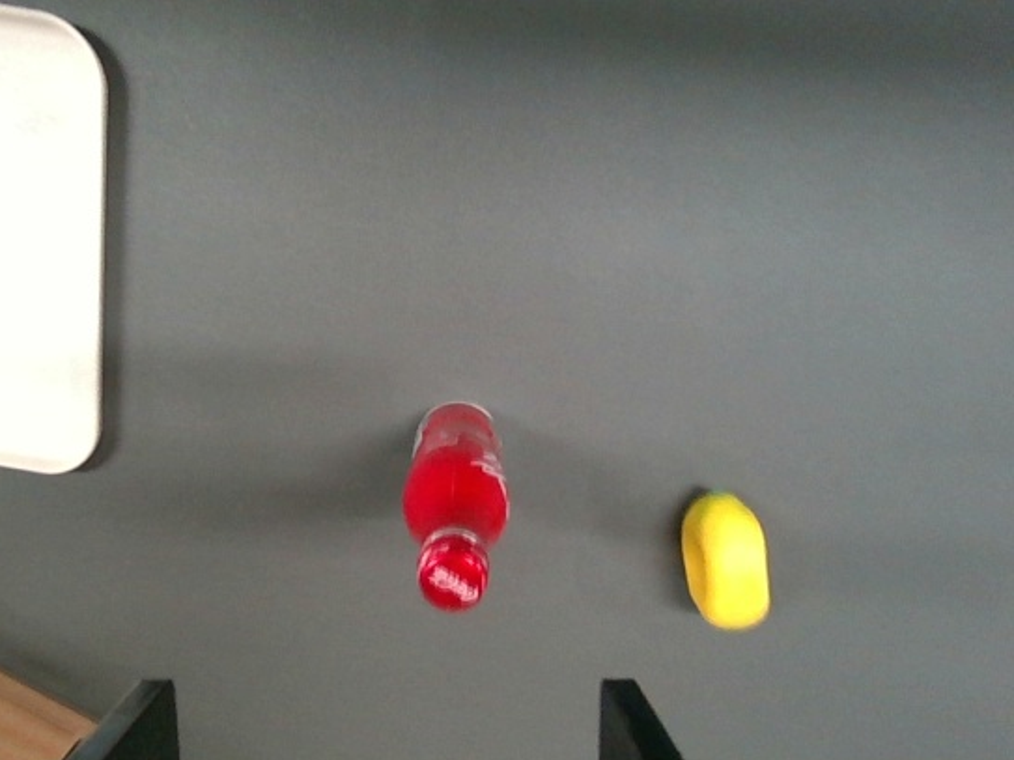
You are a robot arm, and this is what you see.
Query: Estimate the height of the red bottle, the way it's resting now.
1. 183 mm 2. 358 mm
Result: 1
